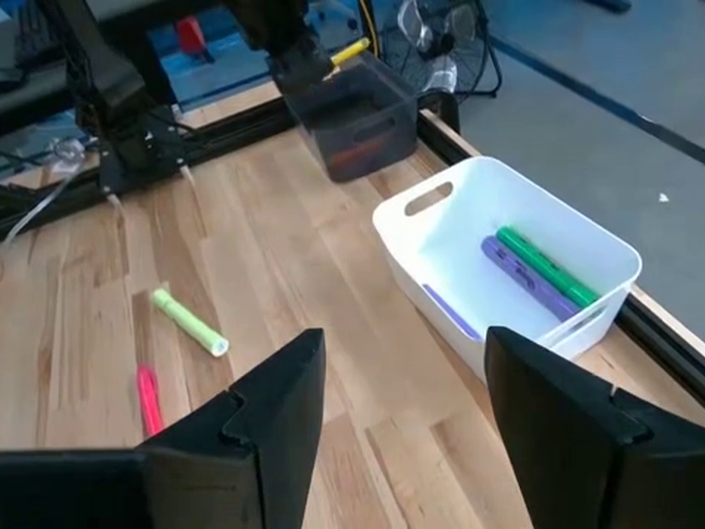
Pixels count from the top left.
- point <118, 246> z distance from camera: 0.612 m
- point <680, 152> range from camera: 1.766 m
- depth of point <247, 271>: 0.533 m
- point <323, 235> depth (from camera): 0.549 m
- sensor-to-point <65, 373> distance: 0.481 m
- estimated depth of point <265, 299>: 0.498 m
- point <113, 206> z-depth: 0.677 m
